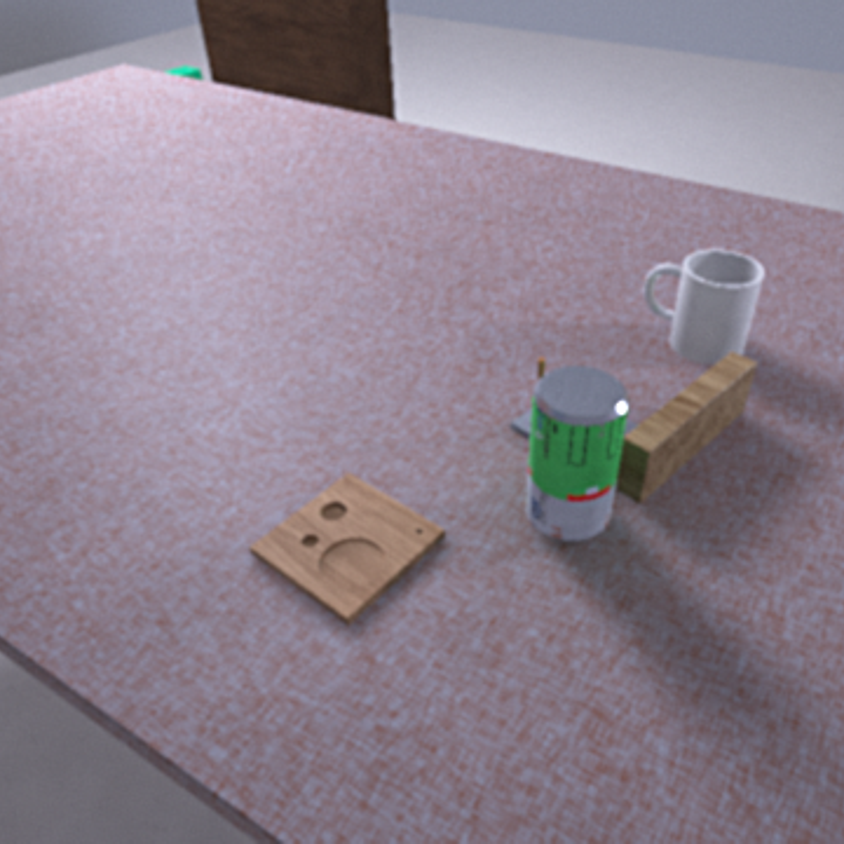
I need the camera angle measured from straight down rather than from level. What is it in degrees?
approximately 51°

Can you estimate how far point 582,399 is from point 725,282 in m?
approximately 0.342 meters

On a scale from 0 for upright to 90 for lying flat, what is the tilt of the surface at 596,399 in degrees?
approximately 90°

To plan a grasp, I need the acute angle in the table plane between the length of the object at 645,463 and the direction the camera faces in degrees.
approximately 49°

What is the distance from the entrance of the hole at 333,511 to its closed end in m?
approximately 0.006 meters

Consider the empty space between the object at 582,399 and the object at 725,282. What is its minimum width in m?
approximately 0.222 meters

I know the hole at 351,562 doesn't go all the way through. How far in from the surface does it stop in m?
approximately 0.004 meters

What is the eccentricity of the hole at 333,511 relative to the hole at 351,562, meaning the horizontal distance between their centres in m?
approximately 0.055 meters

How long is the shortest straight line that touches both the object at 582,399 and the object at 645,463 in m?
approximately 0.015 meters

